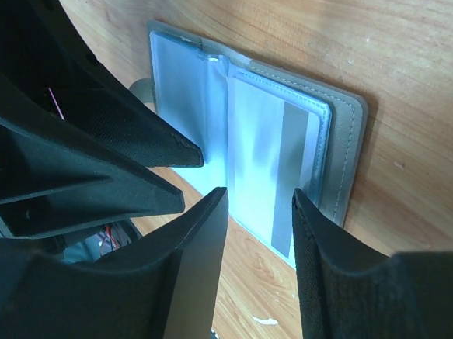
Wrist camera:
Q: Please tell me the depth of the grey card holder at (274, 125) as seen from the camera. Tell me briefly.
A: The camera is 15.1 cm from the grey card holder.
Q: State the lateral offset of the grey card holder with respect to the gripper tips. Tell me briefly.
A: For the grey card holder: 0.8 cm to the right.
